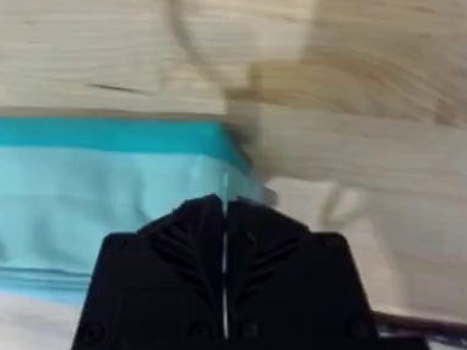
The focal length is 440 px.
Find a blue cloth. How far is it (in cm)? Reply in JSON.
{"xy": [35, 185], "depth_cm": 24.9}
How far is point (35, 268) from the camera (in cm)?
22.8
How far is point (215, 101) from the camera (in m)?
0.26
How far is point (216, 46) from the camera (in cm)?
24.0
